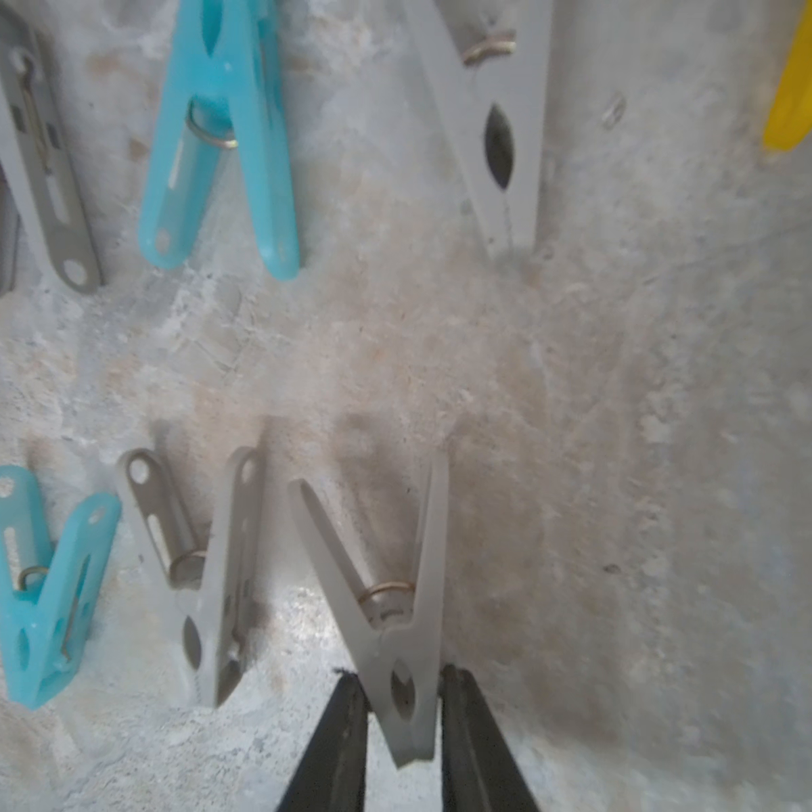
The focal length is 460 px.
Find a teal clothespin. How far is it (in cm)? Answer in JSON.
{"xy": [222, 105], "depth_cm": 8.4}
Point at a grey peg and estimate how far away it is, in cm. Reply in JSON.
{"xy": [6, 162], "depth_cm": 9.3}
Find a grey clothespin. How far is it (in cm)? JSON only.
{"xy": [200, 582], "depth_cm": 10.4}
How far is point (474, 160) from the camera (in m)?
0.074
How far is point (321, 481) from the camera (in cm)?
10.2
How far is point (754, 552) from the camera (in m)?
0.085
